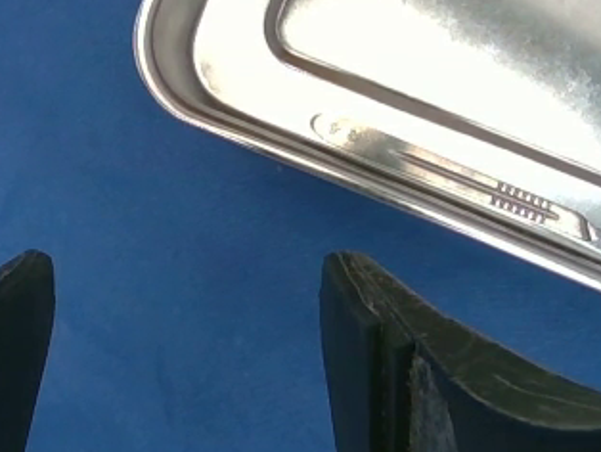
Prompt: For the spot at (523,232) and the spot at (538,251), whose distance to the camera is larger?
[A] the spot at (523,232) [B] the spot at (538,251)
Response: A

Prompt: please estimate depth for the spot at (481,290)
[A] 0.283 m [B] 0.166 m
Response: A

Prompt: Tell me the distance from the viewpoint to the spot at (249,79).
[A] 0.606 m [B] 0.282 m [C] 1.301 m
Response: B

